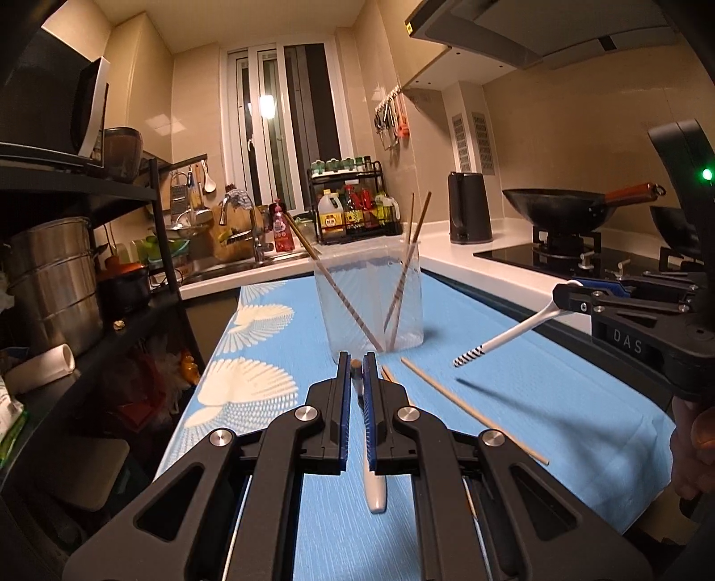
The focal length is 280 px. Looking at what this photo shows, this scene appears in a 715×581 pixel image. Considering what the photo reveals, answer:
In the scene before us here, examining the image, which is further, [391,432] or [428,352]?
[428,352]

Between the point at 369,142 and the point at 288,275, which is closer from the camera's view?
the point at 288,275

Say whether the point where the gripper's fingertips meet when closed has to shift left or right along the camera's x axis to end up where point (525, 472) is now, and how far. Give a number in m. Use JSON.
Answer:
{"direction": "right", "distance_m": 0.041}

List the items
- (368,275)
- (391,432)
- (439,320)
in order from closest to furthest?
(391,432) → (368,275) → (439,320)

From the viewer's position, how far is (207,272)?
1.283 meters

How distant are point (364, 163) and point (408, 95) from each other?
480 mm

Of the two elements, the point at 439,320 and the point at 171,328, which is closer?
the point at 439,320

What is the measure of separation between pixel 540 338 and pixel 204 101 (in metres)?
1.869

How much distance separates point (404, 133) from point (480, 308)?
3.082 feet

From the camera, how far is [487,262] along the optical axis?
2.001 ft

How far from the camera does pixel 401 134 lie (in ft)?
3.562

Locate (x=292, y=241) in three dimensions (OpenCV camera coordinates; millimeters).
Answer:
(-351, -267, 1427)

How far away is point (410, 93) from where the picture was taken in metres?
1.005

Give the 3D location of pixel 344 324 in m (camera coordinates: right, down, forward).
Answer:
(-0.019, 0.046, 0.378)

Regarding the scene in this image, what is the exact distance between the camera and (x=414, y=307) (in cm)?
39.8

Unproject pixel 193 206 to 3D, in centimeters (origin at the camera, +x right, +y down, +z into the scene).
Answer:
(-91.0, -46.9, 127.6)

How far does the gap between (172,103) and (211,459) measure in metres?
1.897

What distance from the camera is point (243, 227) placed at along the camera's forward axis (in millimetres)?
1239

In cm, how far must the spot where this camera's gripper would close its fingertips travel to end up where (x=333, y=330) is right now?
25.1

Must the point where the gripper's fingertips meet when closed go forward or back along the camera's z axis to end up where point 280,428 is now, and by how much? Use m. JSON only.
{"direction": "back", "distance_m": 0.063}

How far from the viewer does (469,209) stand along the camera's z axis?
827 millimetres

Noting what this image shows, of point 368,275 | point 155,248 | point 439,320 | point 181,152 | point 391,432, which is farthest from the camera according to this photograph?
point 181,152

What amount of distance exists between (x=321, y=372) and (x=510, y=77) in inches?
50.58

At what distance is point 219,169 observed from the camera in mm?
1296

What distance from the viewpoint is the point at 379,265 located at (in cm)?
36.4

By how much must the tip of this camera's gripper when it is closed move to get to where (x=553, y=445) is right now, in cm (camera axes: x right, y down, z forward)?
(17.8, 10.6, 4.3)

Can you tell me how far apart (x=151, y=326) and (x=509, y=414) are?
2.767 ft
